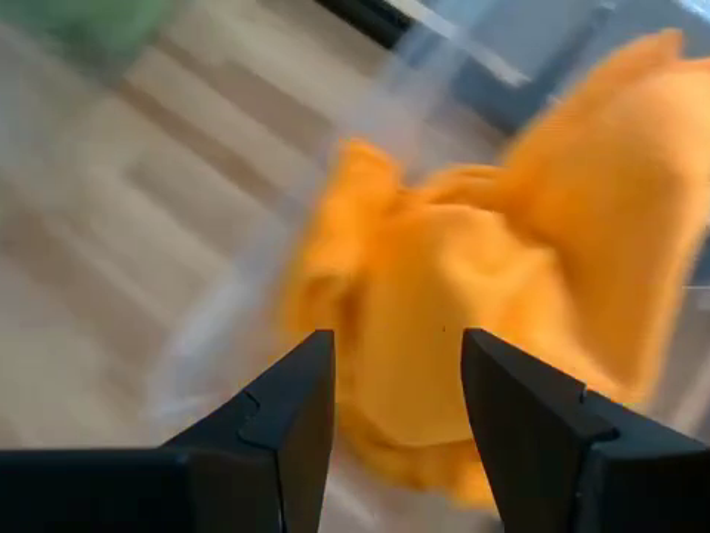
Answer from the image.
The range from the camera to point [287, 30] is thirty-four centimetres.
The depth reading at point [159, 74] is thirty-four centimetres.
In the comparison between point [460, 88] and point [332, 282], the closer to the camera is point [332, 282].
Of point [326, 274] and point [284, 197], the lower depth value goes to point [326, 274].
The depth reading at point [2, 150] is thirty-three centimetres.
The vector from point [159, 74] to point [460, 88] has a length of twenty-one centimetres.
